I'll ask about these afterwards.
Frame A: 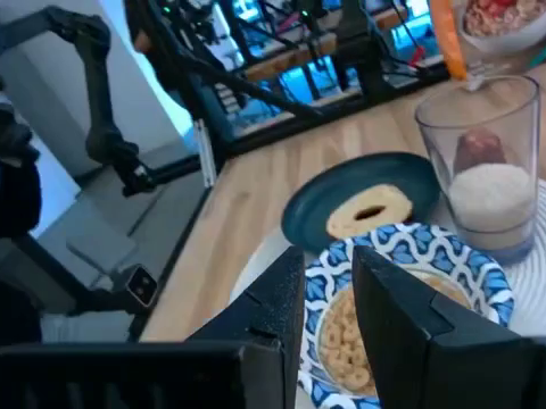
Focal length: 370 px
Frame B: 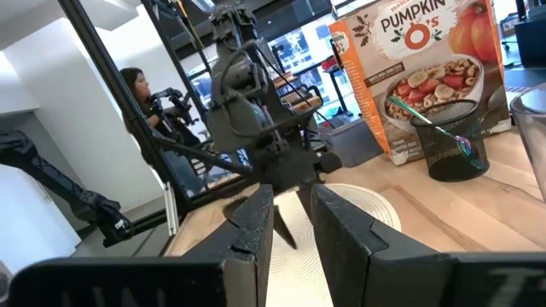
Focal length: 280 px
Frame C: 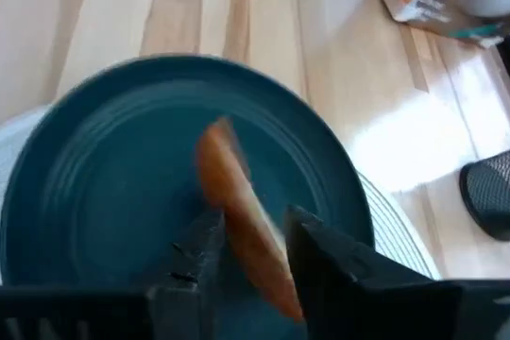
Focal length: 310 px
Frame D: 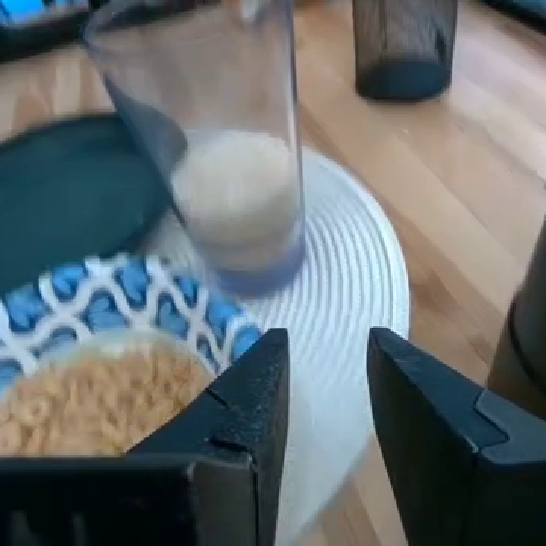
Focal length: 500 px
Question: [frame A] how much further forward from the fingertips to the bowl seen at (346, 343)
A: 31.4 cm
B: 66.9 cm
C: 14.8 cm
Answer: C

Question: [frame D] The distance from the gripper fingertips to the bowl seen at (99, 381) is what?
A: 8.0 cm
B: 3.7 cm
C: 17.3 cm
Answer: C

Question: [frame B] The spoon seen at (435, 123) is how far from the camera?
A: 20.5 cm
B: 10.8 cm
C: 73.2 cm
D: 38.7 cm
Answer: D

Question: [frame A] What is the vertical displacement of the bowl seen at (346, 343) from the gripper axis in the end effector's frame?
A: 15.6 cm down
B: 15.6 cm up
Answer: A

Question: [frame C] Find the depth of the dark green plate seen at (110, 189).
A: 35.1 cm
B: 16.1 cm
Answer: B

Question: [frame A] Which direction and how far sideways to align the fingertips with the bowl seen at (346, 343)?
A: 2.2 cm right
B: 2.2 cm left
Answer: A

